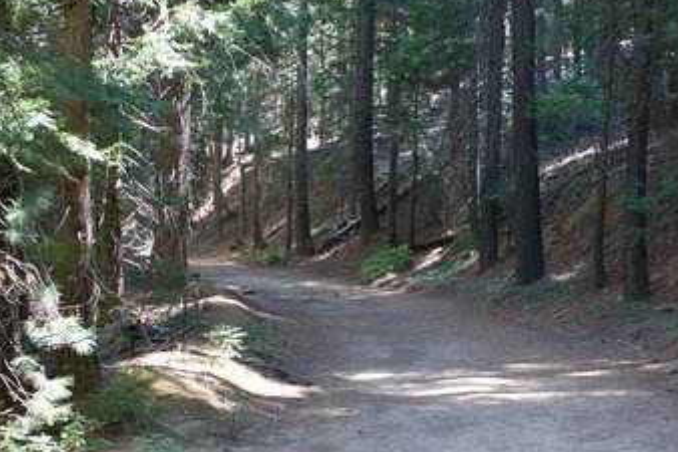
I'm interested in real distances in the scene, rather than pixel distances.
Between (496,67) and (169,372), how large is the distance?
1738 cm

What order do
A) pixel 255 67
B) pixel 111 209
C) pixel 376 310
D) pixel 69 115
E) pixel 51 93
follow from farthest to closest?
pixel 376 310, pixel 255 67, pixel 111 209, pixel 69 115, pixel 51 93

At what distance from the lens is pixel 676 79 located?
26.5 m

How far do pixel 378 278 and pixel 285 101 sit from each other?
1105 centimetres

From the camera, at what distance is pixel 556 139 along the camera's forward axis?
1442 inches

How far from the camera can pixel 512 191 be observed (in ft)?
99.6

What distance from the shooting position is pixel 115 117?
10664mm

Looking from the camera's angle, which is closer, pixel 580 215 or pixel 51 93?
pixel 51 93

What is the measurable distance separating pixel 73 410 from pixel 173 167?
7893mm

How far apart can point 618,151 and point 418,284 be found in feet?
20.6

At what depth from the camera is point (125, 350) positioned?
16335 millimetres

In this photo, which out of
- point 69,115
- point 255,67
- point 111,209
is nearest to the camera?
point 69,115

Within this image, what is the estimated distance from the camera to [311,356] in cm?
1810

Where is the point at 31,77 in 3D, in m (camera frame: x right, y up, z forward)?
(-2.34, 1.12, 9.41)

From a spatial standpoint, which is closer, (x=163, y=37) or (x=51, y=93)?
(x=51, y=93)

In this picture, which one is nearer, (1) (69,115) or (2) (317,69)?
(1) (69,115)

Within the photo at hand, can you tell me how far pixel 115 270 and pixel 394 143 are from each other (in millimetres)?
22778

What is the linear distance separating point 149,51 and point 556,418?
5.45 meters

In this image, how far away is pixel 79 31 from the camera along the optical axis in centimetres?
1193

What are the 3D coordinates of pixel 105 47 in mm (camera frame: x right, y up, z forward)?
(-2513, 1911, 13282)

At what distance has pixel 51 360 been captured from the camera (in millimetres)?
12176

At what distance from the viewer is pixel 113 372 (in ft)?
45.3

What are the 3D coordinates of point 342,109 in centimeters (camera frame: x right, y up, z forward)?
(14, 387, 4018)
